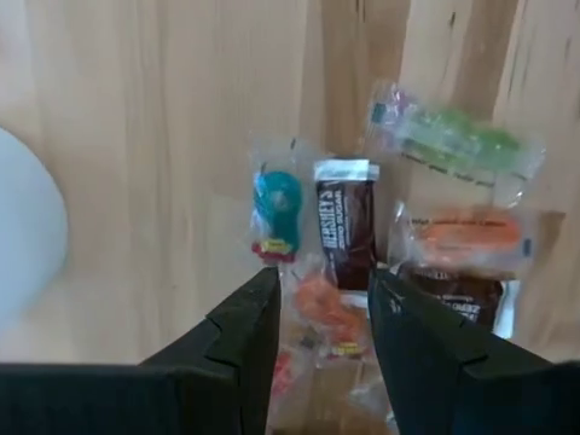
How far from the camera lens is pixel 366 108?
185 millimetres

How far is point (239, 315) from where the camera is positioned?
0.075m

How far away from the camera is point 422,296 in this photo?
8.6cm

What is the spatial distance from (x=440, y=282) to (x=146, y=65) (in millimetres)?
185

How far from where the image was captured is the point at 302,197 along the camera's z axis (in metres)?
0.201

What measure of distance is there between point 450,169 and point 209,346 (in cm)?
16.2

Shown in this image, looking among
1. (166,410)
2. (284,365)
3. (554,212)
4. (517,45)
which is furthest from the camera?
(284,365)

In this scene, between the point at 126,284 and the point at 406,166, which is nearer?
the point at 406,166

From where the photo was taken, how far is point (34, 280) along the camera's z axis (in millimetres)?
215

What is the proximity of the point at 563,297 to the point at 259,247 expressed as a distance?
16.6 cm

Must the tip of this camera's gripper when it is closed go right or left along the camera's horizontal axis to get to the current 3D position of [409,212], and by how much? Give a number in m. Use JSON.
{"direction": "right", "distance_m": 0.050}

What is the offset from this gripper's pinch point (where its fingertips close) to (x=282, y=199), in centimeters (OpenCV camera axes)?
(-1.5, -2.9, 8.8)

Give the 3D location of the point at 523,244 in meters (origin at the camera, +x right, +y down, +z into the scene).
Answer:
(0.121, 0.014, 0.200)

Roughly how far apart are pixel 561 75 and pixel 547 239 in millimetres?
80

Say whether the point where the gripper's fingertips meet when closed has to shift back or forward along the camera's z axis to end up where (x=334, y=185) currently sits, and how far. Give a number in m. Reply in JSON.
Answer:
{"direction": "forward", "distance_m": 0.087}

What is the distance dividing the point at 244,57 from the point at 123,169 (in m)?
0.089

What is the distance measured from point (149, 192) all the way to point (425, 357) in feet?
0.594

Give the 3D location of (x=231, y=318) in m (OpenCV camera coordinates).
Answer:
(-0.011, 0.019, 0.073)

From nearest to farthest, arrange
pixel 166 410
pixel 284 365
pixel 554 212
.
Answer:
pixel 166 410, pixel 554 212, pixel 284 365

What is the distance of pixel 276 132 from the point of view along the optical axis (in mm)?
194

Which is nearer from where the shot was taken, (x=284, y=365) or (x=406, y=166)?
(x=406, y=166)

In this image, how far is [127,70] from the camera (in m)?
0.195

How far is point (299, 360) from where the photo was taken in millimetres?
234

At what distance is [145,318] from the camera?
244 mm

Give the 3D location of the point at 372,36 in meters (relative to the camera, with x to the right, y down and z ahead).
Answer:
(0.037, -0.081, 0.176)

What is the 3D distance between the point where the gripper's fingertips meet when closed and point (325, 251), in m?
0.099
